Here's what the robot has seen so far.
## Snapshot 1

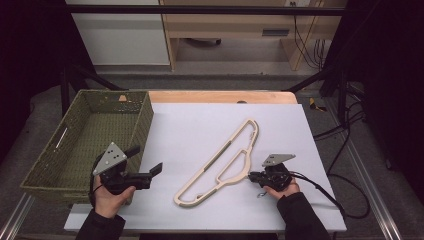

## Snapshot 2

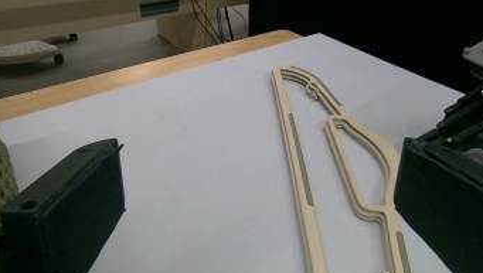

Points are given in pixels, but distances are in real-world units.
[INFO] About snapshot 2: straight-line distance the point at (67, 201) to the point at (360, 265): 25.8 centimeters.
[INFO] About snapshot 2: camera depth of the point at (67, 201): 6.5 centimeters.
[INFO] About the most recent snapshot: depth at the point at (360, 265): 26.2 centimeters.
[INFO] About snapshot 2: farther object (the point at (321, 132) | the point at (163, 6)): The point at (163, 6).
